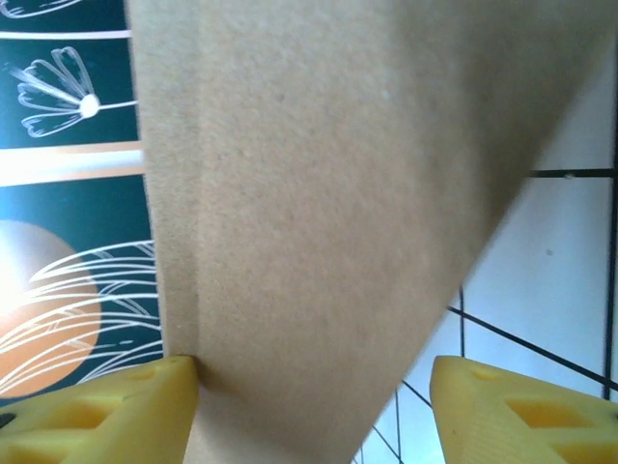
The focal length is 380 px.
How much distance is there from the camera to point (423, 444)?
0.352m

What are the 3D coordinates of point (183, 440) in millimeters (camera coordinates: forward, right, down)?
(87, -28, 47)

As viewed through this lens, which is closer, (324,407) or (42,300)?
(324,407)

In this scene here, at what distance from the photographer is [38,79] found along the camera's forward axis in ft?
1.505

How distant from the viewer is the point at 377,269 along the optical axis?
0.295 ft

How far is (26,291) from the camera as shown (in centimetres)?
48.6

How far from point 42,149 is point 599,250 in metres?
0.562

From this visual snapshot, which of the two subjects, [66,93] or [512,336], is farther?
[66,93]

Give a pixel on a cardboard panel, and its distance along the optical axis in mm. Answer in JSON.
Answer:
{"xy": [318, 213], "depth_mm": 86}

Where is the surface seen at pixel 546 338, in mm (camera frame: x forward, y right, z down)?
(210, 133, 58)

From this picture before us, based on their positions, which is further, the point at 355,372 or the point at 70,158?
the point at 70,158

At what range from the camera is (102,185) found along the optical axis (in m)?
0.496

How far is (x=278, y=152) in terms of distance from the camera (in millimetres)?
83

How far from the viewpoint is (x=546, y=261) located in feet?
0.667

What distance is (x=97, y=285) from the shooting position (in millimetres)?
511

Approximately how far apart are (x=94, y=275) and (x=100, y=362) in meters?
0.126

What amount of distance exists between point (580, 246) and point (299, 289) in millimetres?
164

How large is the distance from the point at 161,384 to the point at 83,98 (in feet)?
1.686
